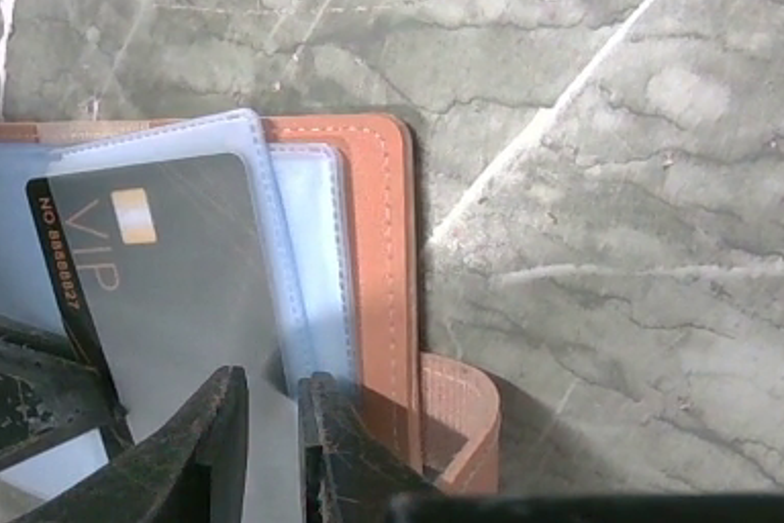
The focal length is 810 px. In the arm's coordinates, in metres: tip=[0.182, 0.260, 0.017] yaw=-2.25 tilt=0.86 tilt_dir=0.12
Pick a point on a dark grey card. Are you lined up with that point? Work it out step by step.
Dark grey card: pixel (164, 242)
Where the gripper would land if lowered straight down: (301, 372)
Gap right in the picture ≈ -0.031 m
Gap up in the picture ≈ 0.021 m
Picture right, in the arm's axes = (cos(yaw), sin(yaw)) = (cos(-2.25), sin(-2.25)) = (-0.628, -0.778)
Picture up, in the arm's axes = (-sin(yaw), cos(yaw)) = (0.778, -0.628)
Move = gap right × picture right + gap up × picture up = -0.031 × (-0.628, -0.778) + 0.021 × (0.778, -0.628) = (0.036, 0.011) m
Target = tip + move = (0.182, 0.260) + (0.036, 0.011) = (0.218, 0.271) m
Length of the move = √(0.036² + 0.011²) = 0.038 m
Lined up (within 0.02 m)? 0.038 ≥ 0.02, so no
